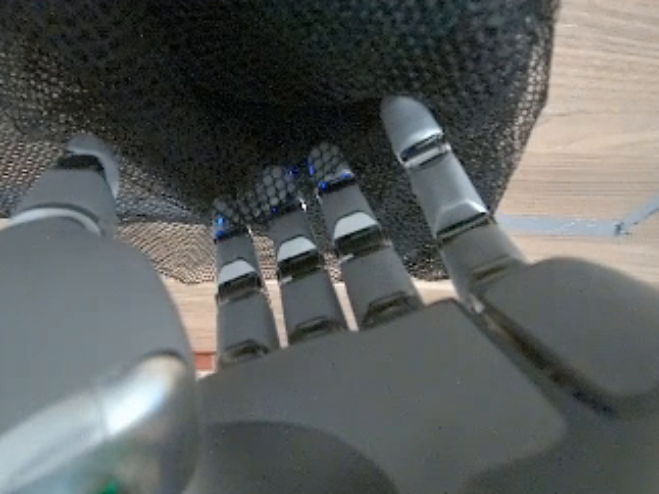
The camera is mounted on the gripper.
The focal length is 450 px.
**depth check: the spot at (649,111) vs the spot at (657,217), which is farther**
the spot at (657,217)

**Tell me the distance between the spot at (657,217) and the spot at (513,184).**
roughly 0.143 m

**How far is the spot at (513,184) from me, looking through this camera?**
roughly 0.323 m

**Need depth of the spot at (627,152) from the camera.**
roughly 0.316 m

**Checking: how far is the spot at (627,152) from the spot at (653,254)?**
roughly 0.183 m

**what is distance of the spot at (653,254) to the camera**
roughly 0.462 m

